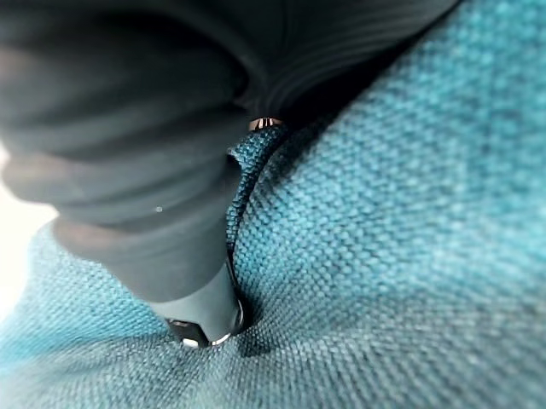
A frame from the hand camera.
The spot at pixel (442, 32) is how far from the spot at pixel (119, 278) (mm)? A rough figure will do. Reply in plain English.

approx 75 millimetres

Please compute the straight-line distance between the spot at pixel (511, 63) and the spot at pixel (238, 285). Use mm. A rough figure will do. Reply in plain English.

That's roughly 73 millimetres.

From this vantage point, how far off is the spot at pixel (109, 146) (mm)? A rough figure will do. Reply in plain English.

Depth: 37 millimetres.

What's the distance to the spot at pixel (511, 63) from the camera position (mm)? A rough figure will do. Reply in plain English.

I'd say 34 millimetres.

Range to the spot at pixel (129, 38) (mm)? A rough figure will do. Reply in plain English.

The depth is 32 millimetres.

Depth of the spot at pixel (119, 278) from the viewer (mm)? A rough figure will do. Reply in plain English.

57 millimetres.

